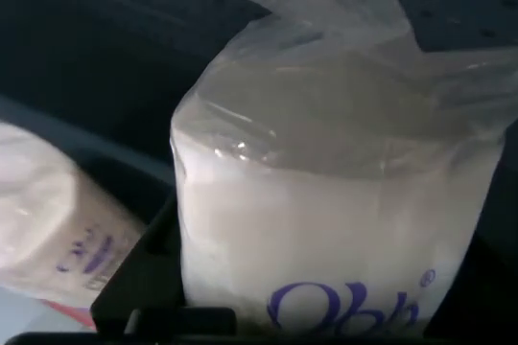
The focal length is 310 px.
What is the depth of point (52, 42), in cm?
43.7
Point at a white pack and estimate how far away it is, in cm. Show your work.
Location: (35, 230)
Edges: (9, 288), (63, 154)
Size in pixels = sqrt((63 - 9)^2 + (288 - 154)^2) = 144 px
Physical size ≈ 6.7 cm
Distance = focal length * physical size / size in pixels = 310 * 6.7 / 144 = 14.4 cm
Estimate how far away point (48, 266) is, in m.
0.148
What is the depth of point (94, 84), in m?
0.405
